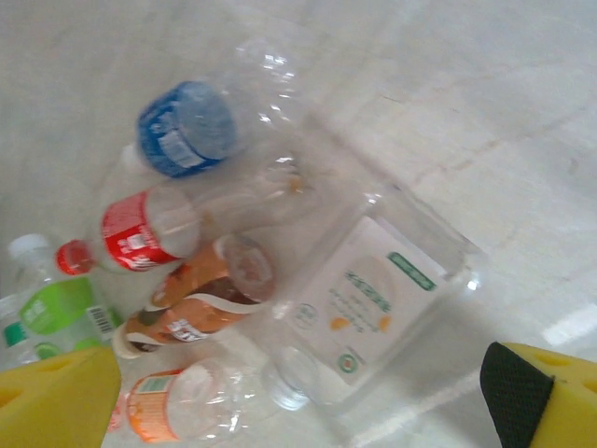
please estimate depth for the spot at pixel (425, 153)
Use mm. Around 254mm.
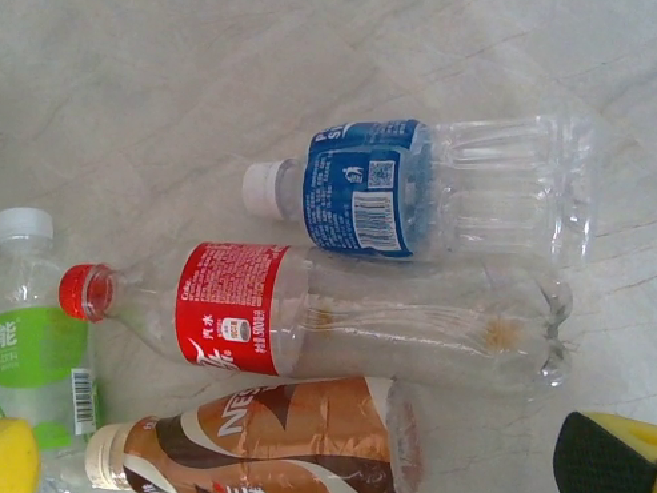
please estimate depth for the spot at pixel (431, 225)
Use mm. Around 223mm.
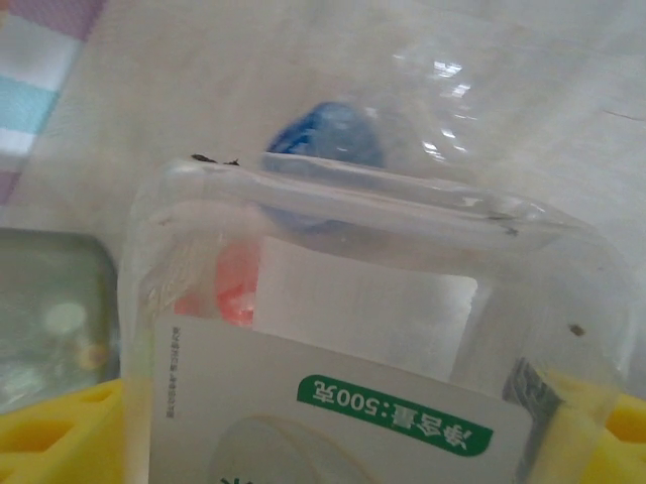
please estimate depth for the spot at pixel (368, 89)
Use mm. Around 265mm.
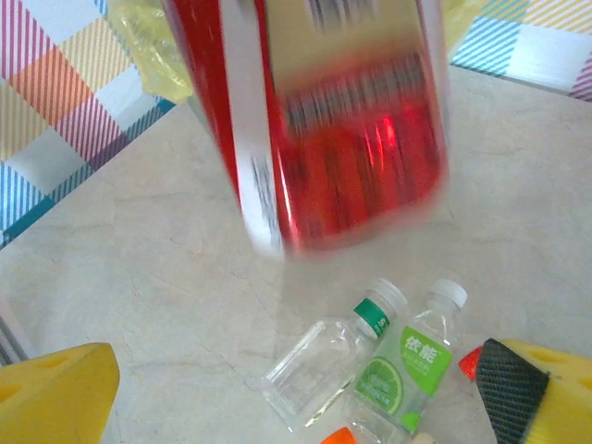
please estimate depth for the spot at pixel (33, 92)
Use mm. Around 545mm.
